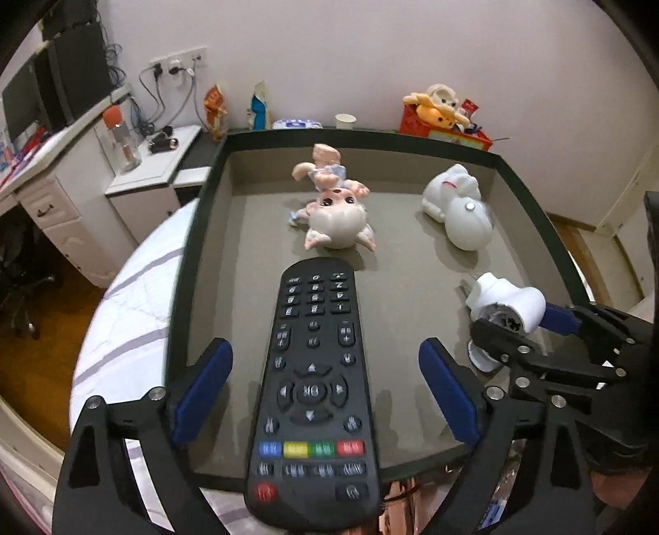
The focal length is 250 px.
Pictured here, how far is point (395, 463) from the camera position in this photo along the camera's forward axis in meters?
0.109

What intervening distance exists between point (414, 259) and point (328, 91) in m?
0.924

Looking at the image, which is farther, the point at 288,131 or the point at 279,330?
the point at 288,131

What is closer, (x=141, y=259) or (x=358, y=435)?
(x=358, y=435)

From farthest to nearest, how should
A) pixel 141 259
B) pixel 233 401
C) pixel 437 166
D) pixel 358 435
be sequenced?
pixel 437 166 > pixel 141 259 > pixel 233 401 > pixel 358 435

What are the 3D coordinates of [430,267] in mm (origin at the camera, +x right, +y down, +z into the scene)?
(84, -2, 186)

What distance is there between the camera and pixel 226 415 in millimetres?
120

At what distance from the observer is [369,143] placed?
0.201 metres

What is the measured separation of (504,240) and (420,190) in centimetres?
10.4

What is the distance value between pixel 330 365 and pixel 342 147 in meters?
0.180

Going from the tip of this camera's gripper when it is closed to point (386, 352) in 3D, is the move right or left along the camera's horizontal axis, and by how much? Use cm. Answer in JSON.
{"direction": "right", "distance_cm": 4.0}

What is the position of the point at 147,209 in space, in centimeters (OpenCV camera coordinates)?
(-63.1, -22.1, 73.4)

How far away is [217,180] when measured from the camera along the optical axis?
0.164m

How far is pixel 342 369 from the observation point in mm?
94

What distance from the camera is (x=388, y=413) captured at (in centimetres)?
12.8

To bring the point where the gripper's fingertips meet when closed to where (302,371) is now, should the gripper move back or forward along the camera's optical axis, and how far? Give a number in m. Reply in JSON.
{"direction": "back", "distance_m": 0.039}

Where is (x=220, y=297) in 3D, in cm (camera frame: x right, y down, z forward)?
(-6.8, 1.8, 15.7)

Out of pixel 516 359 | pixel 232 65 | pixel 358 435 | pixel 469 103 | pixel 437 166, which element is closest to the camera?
pixel 358 435

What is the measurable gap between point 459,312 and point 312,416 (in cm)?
13.8

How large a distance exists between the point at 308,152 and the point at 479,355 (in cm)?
20.6

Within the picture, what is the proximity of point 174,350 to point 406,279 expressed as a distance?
0.154 meters

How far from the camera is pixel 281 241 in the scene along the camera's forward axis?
0.623 ft

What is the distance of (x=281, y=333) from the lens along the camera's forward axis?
109 mm

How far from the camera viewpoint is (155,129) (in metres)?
0.799

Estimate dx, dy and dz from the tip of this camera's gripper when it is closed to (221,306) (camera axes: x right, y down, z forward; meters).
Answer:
(-0.066, -0.012, 0.024)

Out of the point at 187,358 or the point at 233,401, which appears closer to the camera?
the point at 187,358

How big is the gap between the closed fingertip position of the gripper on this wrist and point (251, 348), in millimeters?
47
